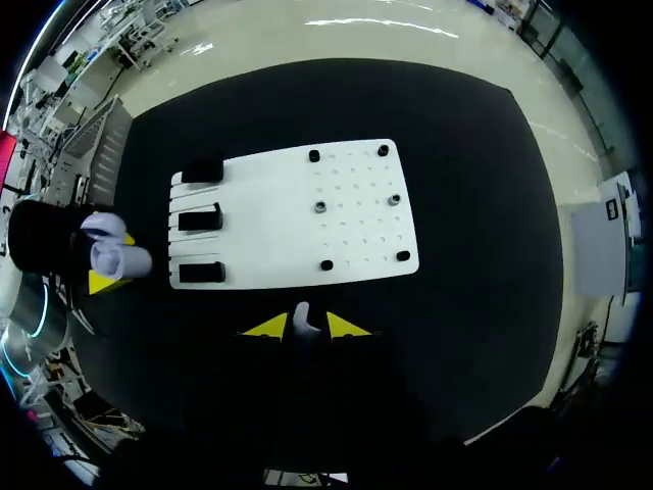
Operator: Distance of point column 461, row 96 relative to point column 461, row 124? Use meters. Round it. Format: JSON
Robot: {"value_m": 0.08}
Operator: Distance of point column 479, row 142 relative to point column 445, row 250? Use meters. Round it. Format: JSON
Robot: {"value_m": 0.19}
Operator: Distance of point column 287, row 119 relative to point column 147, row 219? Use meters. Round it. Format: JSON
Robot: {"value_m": 0.25}
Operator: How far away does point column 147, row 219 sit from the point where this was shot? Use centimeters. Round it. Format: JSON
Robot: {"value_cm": 25}
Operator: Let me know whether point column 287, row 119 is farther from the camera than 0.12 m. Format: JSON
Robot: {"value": true}
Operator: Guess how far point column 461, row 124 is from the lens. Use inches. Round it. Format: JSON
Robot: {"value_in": 9}
